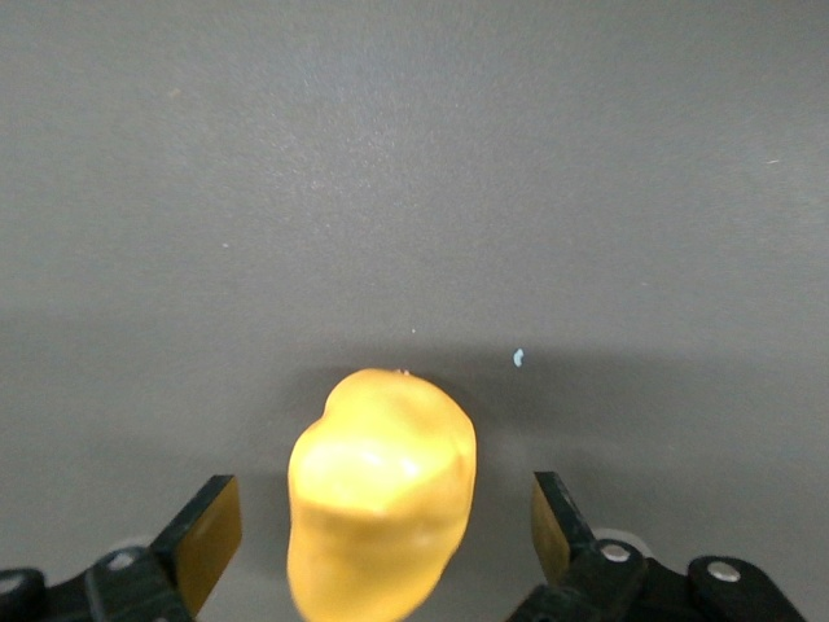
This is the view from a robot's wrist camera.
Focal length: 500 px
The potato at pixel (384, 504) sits 0.5 in from the gripper's fingertips.
